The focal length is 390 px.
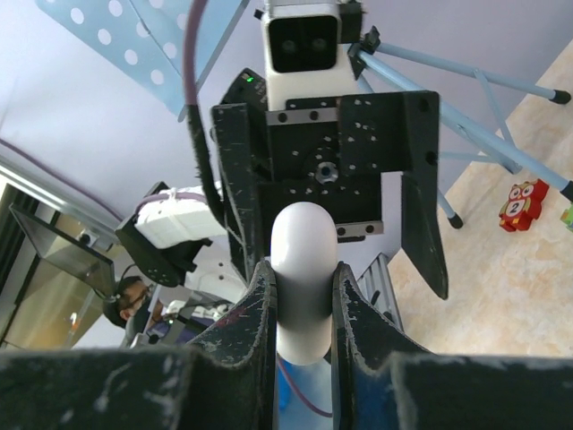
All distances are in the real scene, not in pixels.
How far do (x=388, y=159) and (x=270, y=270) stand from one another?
14.3 centimetres

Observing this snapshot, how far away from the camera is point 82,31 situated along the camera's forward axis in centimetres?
55.8

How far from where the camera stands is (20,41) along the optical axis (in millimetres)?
792

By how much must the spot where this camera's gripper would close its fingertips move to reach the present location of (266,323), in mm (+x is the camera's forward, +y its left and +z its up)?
(-58, 14, -4)

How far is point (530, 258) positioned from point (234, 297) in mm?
399

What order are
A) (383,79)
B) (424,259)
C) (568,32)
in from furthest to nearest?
(568,32)
(383,79)
(424,259)

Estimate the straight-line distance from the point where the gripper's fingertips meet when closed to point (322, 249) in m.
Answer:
0.025

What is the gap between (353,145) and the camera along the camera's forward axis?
24.1 cm

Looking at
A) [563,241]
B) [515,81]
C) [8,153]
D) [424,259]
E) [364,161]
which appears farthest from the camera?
[8,153]

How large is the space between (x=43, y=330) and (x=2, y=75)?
412.2cm

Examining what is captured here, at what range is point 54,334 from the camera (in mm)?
4147

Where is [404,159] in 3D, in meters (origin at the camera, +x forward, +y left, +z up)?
(0.233, -0.073, 0.034)

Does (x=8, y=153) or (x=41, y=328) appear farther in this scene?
(x=41, y=328)

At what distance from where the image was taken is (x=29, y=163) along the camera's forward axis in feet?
2.942

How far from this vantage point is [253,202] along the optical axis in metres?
0.215

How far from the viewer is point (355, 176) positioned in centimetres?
25.7

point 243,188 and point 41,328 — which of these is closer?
point 243,188

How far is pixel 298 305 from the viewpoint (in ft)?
0.330

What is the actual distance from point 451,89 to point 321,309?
73.2 cm

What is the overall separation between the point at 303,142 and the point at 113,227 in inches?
29.99

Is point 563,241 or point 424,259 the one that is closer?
point 424,259

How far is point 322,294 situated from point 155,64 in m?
0.523

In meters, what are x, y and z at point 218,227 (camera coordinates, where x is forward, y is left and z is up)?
(0.467, 0.079, -0.015)

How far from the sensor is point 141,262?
0.546 meters

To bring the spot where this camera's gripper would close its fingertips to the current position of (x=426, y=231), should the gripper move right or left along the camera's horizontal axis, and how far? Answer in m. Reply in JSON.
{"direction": "right", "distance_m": 0.064}

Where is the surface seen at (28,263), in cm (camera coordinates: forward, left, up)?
(415.3, 261.5, -49.8)

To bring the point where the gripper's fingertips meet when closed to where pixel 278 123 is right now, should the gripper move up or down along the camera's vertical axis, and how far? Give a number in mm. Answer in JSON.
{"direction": "up", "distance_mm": 80}
